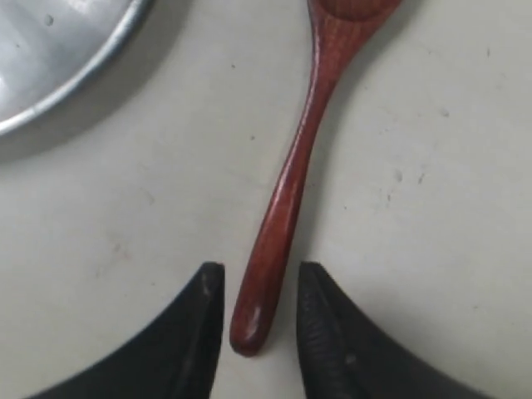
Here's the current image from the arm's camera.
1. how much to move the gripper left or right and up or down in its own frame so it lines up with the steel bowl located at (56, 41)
7.6 centimeters left, 6.7 centimeters up.
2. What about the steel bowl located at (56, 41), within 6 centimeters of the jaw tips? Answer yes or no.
no
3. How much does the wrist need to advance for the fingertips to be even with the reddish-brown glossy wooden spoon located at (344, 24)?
Approx. 5.0 centimeters.
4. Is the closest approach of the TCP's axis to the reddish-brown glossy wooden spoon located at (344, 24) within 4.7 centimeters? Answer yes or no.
no
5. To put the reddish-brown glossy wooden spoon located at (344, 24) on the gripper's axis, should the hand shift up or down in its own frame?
Up.
